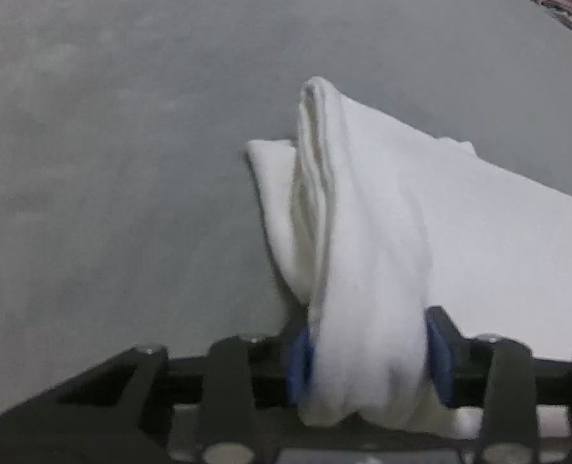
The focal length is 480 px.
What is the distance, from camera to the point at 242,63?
256 millimetres

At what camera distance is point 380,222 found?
0.172 m

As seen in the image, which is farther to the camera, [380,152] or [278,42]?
[278,42]

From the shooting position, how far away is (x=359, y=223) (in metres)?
0.164

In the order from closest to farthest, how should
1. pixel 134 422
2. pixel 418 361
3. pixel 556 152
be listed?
pixel 134 422 → pixel 418 361 → pixel 556 152

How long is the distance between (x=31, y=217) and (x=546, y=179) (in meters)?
0.308

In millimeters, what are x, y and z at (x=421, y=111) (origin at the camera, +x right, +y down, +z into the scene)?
(86, -78, 293)

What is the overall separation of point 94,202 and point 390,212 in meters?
0.110

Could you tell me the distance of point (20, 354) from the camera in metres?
0.122

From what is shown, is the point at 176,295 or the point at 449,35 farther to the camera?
the point at 449,35

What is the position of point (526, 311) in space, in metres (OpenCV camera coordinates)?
(0.095, 0.033, 0.173)

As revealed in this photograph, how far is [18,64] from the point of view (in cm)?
19.3

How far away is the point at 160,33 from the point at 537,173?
0.261 meters

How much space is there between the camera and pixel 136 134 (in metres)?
0.193

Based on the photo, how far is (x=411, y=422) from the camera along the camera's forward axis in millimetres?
138

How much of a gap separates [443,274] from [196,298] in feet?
0.300

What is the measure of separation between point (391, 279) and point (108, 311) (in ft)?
0.298

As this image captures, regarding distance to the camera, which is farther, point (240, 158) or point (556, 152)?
point (556, 152)

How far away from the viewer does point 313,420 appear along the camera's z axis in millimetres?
131

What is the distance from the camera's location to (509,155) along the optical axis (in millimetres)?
299

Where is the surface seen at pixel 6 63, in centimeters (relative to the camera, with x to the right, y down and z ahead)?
(-13.8, -7.6, 19.1)

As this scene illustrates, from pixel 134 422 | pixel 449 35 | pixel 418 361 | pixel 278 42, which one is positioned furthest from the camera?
pixel 449 35

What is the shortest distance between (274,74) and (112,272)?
15.6cm
